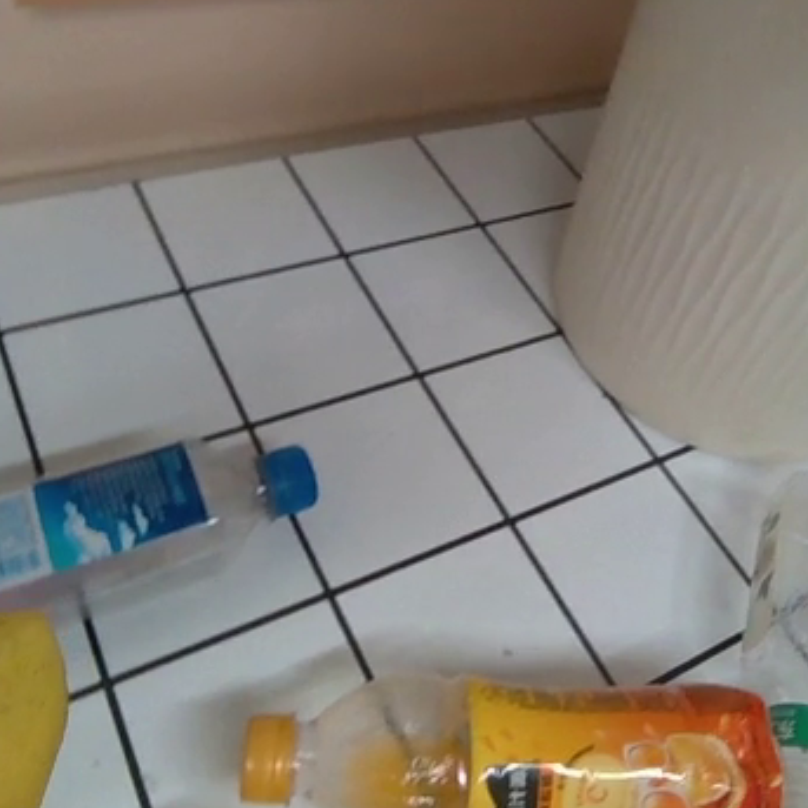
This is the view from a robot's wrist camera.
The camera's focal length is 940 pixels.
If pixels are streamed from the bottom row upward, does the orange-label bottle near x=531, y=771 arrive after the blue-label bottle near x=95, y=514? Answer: no
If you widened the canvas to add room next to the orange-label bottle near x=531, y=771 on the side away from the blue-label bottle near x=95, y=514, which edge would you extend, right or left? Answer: right
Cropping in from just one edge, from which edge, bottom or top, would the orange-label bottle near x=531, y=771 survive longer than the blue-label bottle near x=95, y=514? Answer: top
